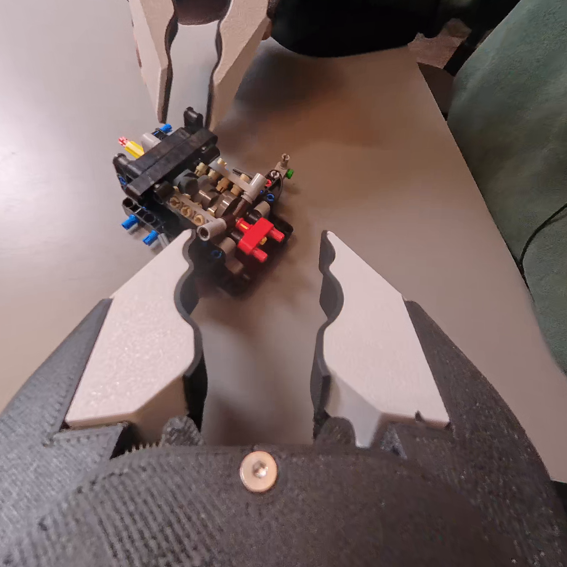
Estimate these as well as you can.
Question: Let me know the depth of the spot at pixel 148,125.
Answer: 200 mm

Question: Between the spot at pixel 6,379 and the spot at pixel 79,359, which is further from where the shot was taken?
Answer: The spot at pixel 6,379

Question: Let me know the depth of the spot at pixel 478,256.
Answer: 233 mm

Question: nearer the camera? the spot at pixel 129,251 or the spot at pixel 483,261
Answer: The spot at pixel 129,251

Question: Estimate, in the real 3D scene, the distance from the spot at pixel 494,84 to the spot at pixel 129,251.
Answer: 303 mm

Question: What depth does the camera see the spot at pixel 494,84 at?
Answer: 248 mm

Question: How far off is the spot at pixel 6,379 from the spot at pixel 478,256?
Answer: 290 mm

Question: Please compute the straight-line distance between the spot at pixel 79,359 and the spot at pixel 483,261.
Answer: 252 mm

